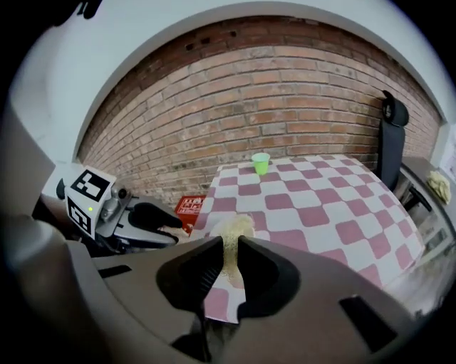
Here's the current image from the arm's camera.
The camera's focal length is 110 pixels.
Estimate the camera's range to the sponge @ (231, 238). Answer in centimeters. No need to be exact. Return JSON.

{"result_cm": 11}

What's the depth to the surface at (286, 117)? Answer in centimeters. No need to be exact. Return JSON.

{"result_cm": 43}

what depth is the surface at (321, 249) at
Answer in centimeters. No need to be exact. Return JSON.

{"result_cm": 19}

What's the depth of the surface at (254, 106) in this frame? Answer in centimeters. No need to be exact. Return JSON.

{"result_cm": 42}

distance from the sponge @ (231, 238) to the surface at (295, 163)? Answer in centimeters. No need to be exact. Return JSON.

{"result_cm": 53}

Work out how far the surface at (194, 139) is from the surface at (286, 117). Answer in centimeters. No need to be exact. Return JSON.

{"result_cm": 49}

